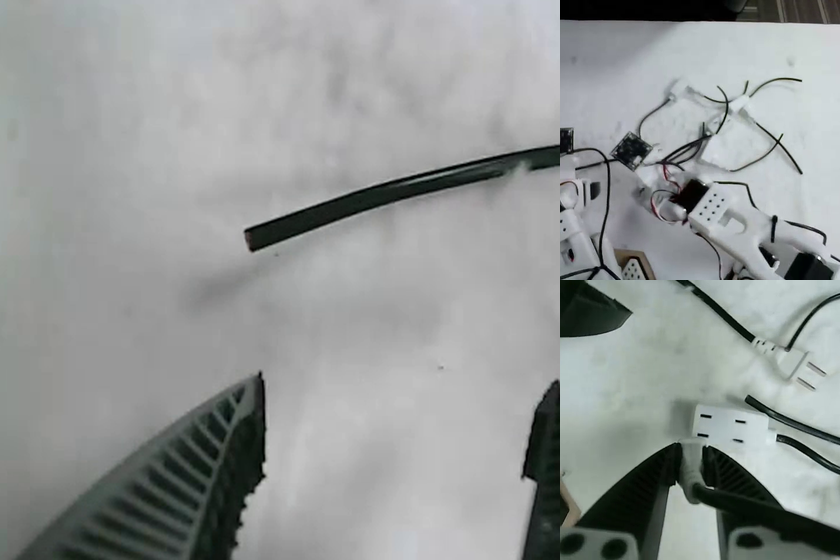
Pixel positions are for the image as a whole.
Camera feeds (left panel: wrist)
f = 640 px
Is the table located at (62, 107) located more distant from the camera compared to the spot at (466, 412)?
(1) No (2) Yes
(2) Yes
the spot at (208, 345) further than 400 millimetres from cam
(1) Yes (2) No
(2) No
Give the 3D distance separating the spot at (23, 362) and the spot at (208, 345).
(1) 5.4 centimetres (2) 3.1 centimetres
(1) 5.4 centimetres
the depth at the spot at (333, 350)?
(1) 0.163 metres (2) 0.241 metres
(1) 0.163 metres
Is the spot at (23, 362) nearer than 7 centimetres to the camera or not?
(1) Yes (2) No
(2) No
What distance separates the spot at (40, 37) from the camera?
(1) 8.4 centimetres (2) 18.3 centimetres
(2) 18.3 centimetres
